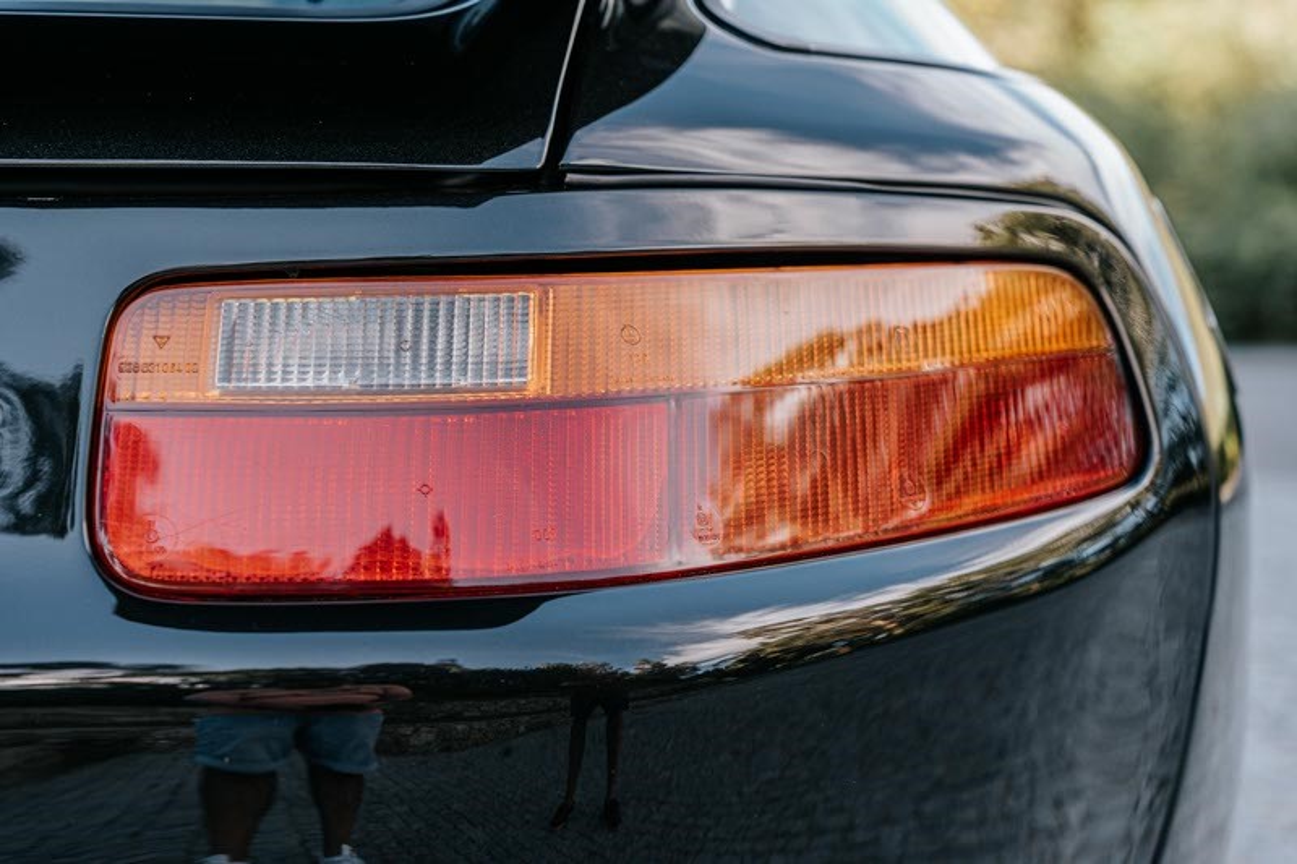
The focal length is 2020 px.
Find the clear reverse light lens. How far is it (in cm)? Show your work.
Position in the image: (375, 342)
Endpoints: (216, 346), (530, 339)
Apparent size = sqrt((530 - 216)^2 + (346 - 339)^2) = 314 px
Real size: about 12.4 cm
Depth = focal length * real size / apparent size = 2020 * 12.4 / 314 = 79.8 cm
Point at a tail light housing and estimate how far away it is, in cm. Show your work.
Position in the image: (587, 427)
Endpoints: (101, 459), (1130, 394)
Apparent size = sqrt((1130 - 101)^2 + (459 - 394)^2) = 1031 px
Real size: about 41.2 cm
Depth = focal length * real size / apparent size = 2020 * 41.2 / 1031 = 80.7 cm
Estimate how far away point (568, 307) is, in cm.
80.9
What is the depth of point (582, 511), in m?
0.806
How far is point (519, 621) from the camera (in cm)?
78.9
